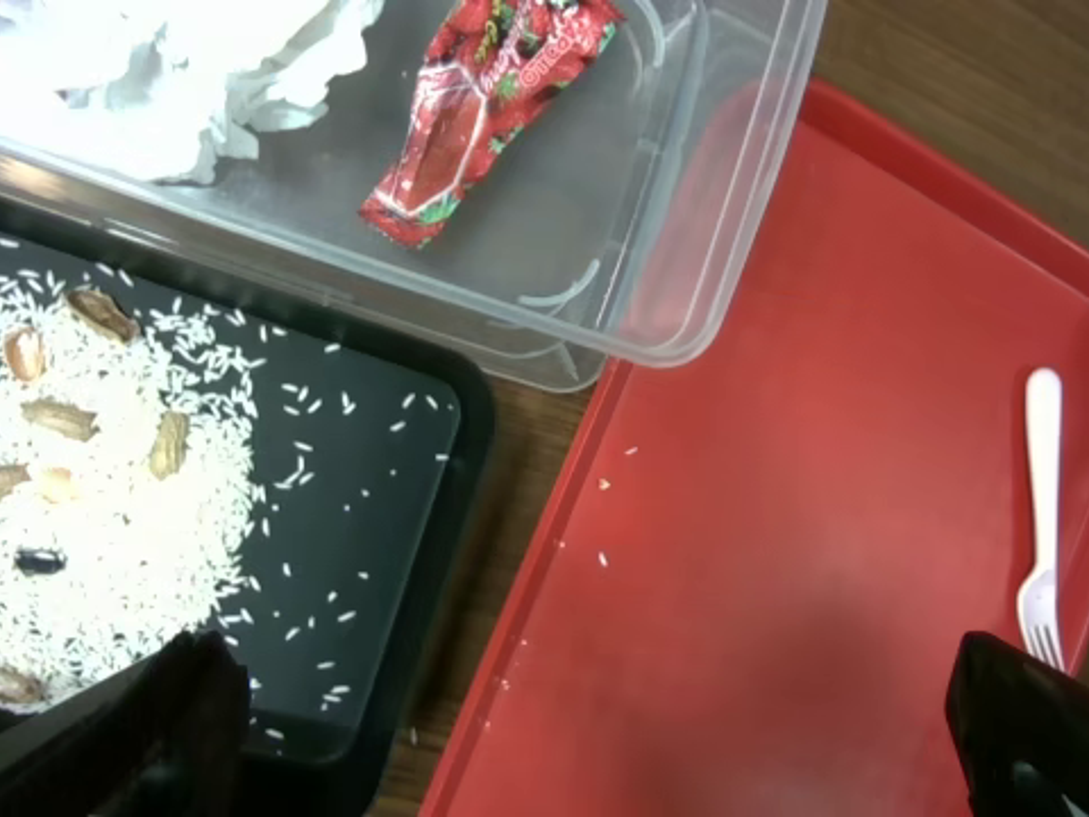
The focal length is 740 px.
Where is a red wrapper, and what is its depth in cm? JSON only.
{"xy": [513, 46], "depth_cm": 29.0}
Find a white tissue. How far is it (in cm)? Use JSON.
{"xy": [130, 82], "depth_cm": 25.1}
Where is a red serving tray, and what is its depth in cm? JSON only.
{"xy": [781, 543], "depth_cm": 34.7}
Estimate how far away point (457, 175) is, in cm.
28.1
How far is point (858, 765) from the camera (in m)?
0.36
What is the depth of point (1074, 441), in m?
0.39
